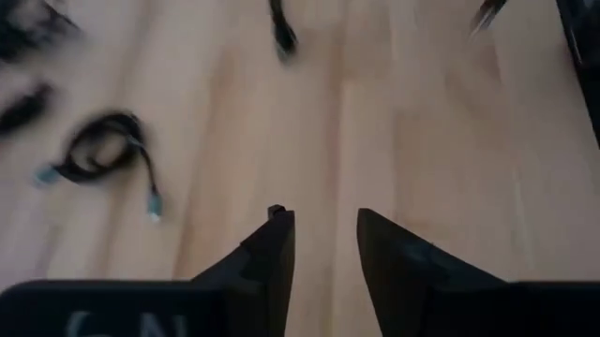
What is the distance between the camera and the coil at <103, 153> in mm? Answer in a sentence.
The distance from the camera to the coil at <103, 153> comes out to 335 millimeters.

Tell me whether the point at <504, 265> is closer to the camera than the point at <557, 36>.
Yes.

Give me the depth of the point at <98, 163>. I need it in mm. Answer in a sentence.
From the lens, the point at <98, 163> is about 331 millimeters away.

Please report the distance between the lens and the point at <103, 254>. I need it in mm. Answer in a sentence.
The distance from the camera to the point at <103, 254> is 289 millimeters.

